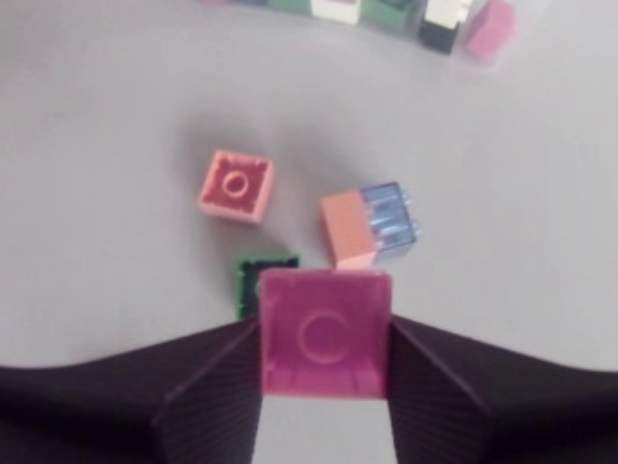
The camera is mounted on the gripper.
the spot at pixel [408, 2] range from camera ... 211 millimetres
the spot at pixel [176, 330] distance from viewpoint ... 212 millimetres
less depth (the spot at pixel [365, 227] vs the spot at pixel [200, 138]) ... the spot at pixel [365, 227]
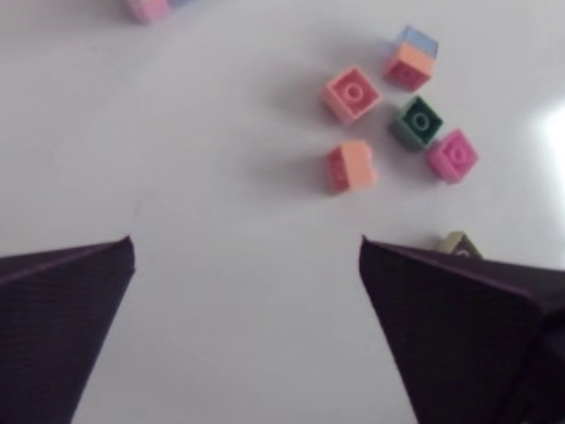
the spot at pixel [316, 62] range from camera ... 272 millimetres
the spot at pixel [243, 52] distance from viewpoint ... 261 millimetres
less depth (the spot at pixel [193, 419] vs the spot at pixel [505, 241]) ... the spot at pixel [193, 419]
